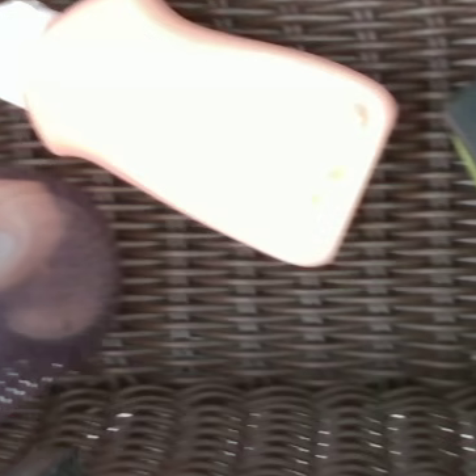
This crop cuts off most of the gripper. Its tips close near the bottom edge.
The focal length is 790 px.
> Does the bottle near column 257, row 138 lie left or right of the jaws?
left
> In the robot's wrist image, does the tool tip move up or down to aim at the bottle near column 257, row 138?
up
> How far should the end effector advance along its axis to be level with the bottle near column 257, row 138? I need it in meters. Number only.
0.100
